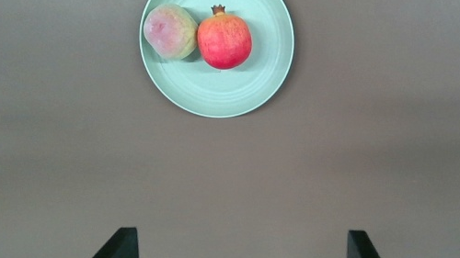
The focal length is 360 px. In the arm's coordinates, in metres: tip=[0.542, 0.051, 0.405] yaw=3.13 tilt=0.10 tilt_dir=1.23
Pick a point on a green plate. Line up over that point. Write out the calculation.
Green plate: at (207, 92)
Going straight down, the gripper lands at: (268, 95)
Gap right in the image ≈ -0.095 m
Gap up in the image ≈ 0.003 m
Image right, in the arm's axes = (cos(yaw), sin(yaw)) = (cos(3.13), sin(3.13)) = (-1.000, 0.012)
Image up, in the arm's axes = (-sin(yaw), cos(yaw)) = (-0.012, -1.000)
Move = gap right × image right + gap up × image up = -0.095 × (-1.000, 0.012) + 0.003 × (-0.012, -1.000) = (0.095, -0.004) m
Goal = tip + move = (0.542, 0.051) + (0.095, -0.004) = (0.637, 0.047) m
Length of the move = √(0.095² + (-0.004)²) = 0.095 m
Already lined up (within 0.02 m)? 0.095 ≥ 0.02, so no
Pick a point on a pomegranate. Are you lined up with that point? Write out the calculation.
Pomegranate: at (224, 33)
Going straight down, the gripper lands at: (268, 95)
Gap right in the image ≈ -0.055 m
Gap up in the image ≈ 0.092 m
Image right, in the arm's axes = (cos(yaw), sin(yaw)) = (cos(3.13), sin(3.13)) = (-1.000, 0.012)
Image up, in the arm's axes = (-sin(yaw), cos(yaw)) = (-0.012, -1.000)
Move = gap right × image right + gap up × image up = -0.055 × (-1.000, 0.012) + 0.092 × (-0.012, -1.000) = (0.054, -0.093) m
Goal = tip + move = (0.542, 0.051) + (0.054, -0.093) = (0.596, -0.042) m
Length of the move = √(0.054² + (-0.093)²) = 0.108 m
Lined up (within 0.02 m)? 0.108 ≥ 0.02, so no
